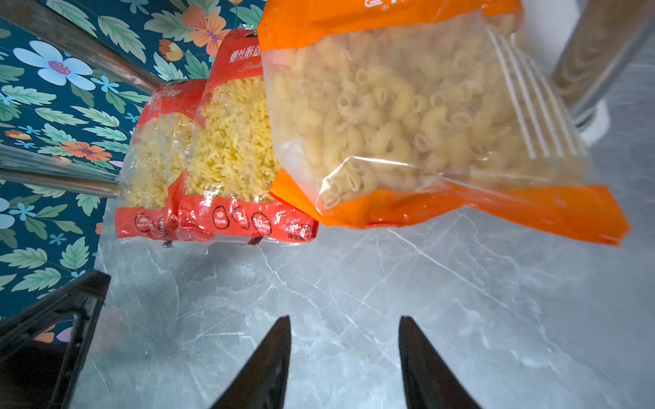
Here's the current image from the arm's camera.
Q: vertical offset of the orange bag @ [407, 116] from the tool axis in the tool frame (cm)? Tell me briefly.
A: Move the gripper 6.9 centimetres up.
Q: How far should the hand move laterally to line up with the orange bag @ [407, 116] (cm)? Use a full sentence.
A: The arm's lateral step to align the jaws with the orange bag @ [407, 116] is 3.8 centimetres to the right.
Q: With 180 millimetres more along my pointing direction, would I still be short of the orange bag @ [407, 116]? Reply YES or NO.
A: NO
